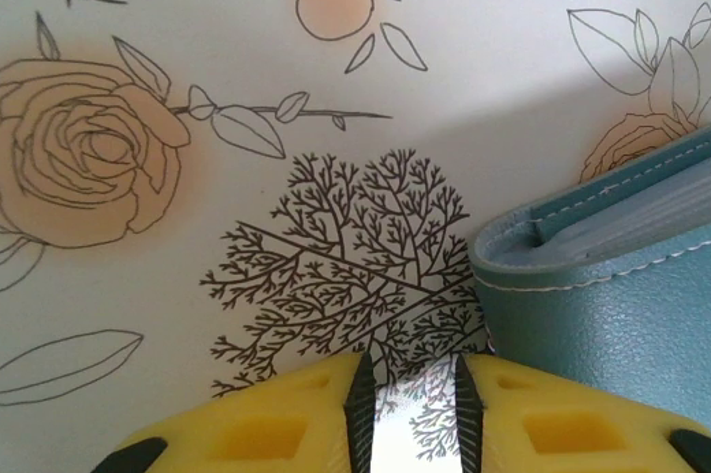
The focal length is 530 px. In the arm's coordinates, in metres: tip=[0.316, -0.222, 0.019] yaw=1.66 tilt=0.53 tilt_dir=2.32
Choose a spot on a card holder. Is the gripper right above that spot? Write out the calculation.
Card holder: pixel (702, 317)
Spot straight below the gripper: (407, 366)
Offset right in the image: about 0.035 m
Offset up in the image: about 0.014 m
Image right, in the arm's axes = (cos(yaw), sin(yaw)) = (cos(1.66), sin(1.66)) = (-0.089, 0.996)
Image up, in the arm's axes = (-sin(yaw), cos(yaw)) = (-0.996, -0.089)
Move = offset right * image right + offset up * image up = 0.035 * (-0.089, 0.996) + 0.014 * (-0.996, -0.089) = (-0.017, 0.034) m
Goal = tip + move = (0.316, -0.222) + (-0.017, 0.034) = (0.299, -0.188) m
Length of the move = sqrt((-0.017)^2 + 0.034^2) = 0.038 m
Lined up (within 0.02 m)? 0.038 >= 0.02, so no
